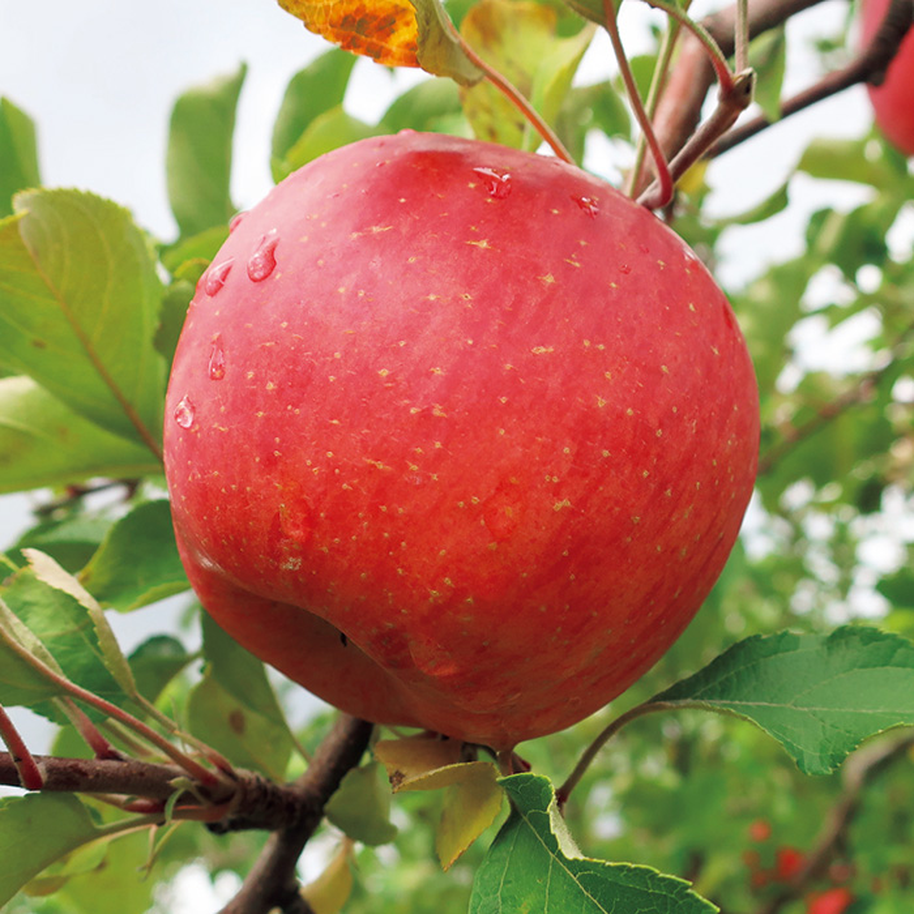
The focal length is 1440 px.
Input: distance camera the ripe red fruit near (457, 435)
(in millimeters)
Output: It's 194 mm away.
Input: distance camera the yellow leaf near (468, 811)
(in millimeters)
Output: It's 213 mm away.
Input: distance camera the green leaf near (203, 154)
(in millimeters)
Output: It's 330 mm away.
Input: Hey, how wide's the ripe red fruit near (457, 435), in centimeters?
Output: Somewhere near 8.6 cm.
